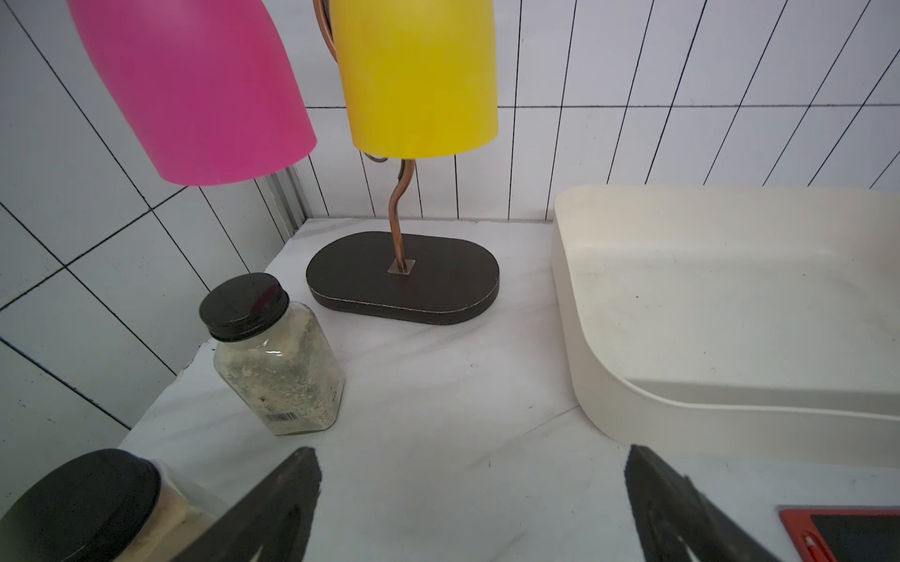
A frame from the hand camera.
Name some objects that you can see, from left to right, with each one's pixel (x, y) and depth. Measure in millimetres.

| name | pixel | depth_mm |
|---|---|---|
| glass jar with black lid | [272, 350] | 185 |
| lamp with colorful shades | [418, 77] | 137 |
| white plastic tray | [765, 322] | 288 |

